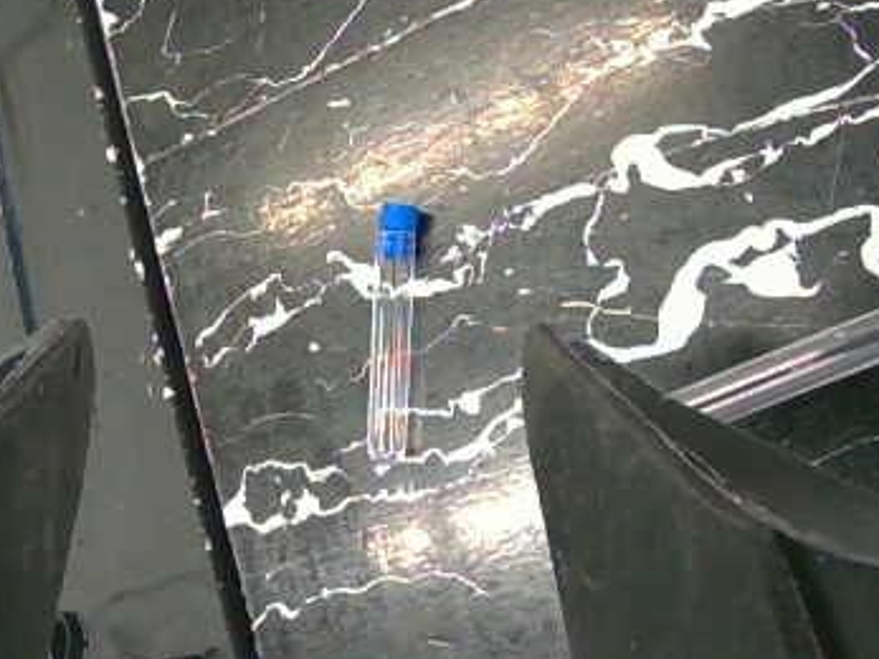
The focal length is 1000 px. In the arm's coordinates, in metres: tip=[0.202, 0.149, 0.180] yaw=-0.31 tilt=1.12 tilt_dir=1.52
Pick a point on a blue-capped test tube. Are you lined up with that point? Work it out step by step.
Blue-capped test tube: at (398, 219)
Going straight down, the gripper lands at: (576, 372)
Error right in the picture ≈ -0.053 m
Error up in the picture ≈ 0.051 m
Picture right, in the arm's axes = (cos(yaw), sin(yaw)) = (cos(-0.31), sin(-0.31)) = (0.952, -0.305)
Picture up, in the arm's axes = (-sin(yaw), cos(yaw)) = (0.305, 0.952)
Move = error right · picture right + error up · picture up = -0.053 · (0.952, -0.305) + 0.051 · (0.305, 0.952) = (-0.035, 0.065) m
Goal = tip + move = (0.202, 0.149) + (-0.035, 0.065) = (0.167, 0.214) m
Length of the move = √((-0.035)² + 0.065²) = 0.074 m
Lined up (within 0.02 m)? 0.074 ≥ 0.02, so no
